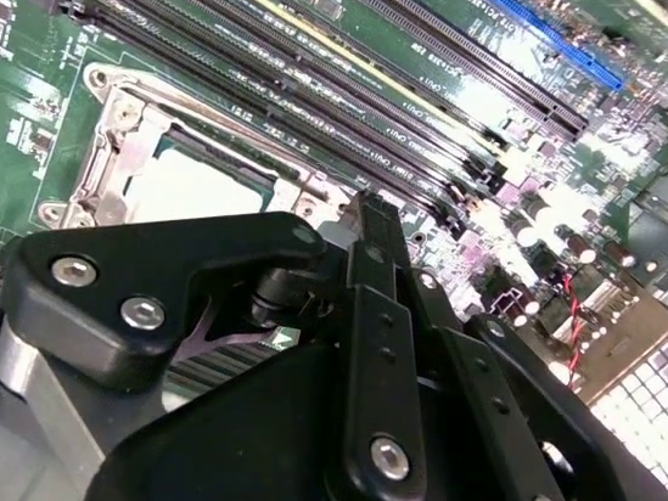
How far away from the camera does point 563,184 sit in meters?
0.180

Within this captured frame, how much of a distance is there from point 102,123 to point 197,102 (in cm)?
3.3

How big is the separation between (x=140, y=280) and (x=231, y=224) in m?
0.031

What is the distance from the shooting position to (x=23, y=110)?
0.161 meters

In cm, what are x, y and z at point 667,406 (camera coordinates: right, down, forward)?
(11.2, 5.2, 16.1)

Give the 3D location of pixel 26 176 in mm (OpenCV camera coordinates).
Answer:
(-111, -27, 172)

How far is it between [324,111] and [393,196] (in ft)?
0.133

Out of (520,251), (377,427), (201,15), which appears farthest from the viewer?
(520,251)

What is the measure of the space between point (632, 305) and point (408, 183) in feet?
0.329

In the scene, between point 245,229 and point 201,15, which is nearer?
point 245,229

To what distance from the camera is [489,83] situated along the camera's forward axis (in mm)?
154

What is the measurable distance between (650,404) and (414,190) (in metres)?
0.111

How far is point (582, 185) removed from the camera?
0.594ft

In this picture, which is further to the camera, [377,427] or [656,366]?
[656,366]

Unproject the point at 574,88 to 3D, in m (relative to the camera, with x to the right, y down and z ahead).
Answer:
(0.082, -0.055, 0.164)

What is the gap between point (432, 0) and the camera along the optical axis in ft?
0.492

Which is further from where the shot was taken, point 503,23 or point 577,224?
point 577,224

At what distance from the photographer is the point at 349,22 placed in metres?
0.151

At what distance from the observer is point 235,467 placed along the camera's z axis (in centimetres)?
6.1

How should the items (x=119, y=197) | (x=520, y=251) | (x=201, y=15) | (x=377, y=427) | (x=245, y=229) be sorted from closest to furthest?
(x=377, y=427) → (x=245, y=229) → (x=201, y=15) → (x=119, y=197) → (x=520, y=251)

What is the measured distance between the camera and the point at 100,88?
157 mm

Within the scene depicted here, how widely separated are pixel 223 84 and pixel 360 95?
0.148ft

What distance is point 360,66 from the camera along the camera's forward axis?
157mm
